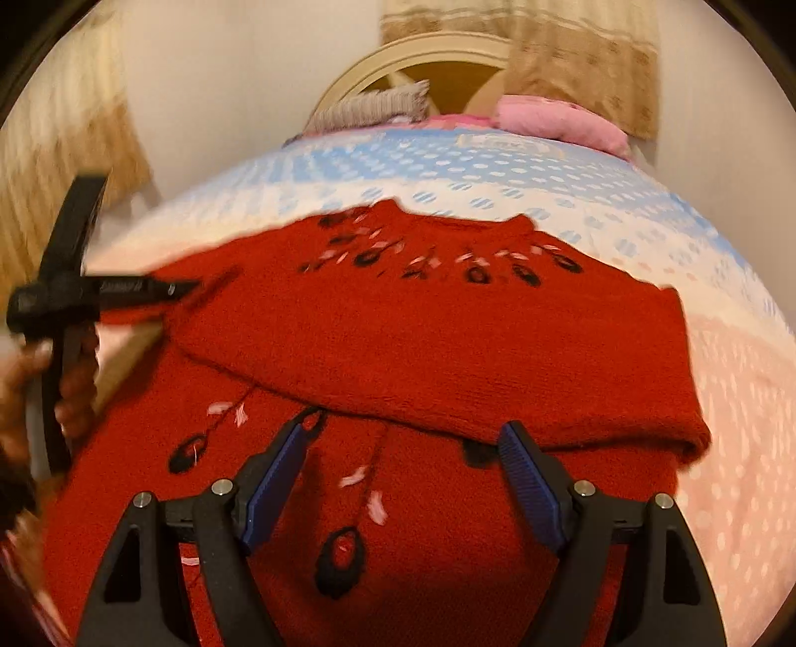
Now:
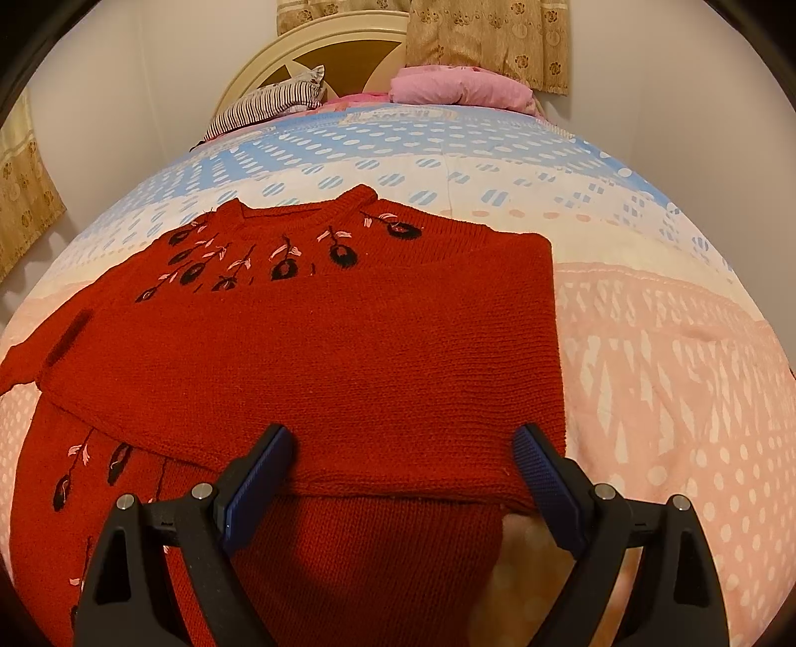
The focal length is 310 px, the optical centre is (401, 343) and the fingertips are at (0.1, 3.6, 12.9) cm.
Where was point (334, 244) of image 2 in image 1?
[514, 263]
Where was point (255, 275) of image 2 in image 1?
[448, 274]
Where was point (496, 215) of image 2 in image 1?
[629, 264]
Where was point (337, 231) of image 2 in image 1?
[513, 252]
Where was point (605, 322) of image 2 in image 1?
[709, 362]
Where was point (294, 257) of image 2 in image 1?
[482, 266]
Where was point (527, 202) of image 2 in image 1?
[650, 256]
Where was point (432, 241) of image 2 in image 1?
[594, 278]
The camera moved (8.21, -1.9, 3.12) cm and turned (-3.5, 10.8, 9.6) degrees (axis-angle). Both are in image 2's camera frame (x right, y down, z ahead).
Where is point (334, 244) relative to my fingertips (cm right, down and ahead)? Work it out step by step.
In image 1: (514, 263)
Lens distortion: too large to triangulate
Depth ≈ 20.9 cm
Right of the camera ≈ -4.8 cm
Down from the camera ≈ -7.1 cm
Offset = (right, down, depth) - fingertips = (-4.8, -7.1, 20.9) - (0.1, 3.6, 12.9) = (-4.9, -10.7, 8.0) cm
If I closed now, would that point be between the fingertips? no
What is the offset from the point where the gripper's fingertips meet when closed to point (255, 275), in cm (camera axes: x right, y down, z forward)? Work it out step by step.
In image 1: (448, 274)
Lens distortion: too large to triangulate
Depth ≈ 18.9 cm
Right of the camera ≈ -9.9 cm
Down from the camera ≈ -4.6 cm
Offset = (right, down, depth) - fingertips = (-9.9, -4.6, 18.9) - (0.1, 3.6, 12.9) = (-10.0, -8.2, 6.0) cm
If I closed now, would that point be between the fingertips? no
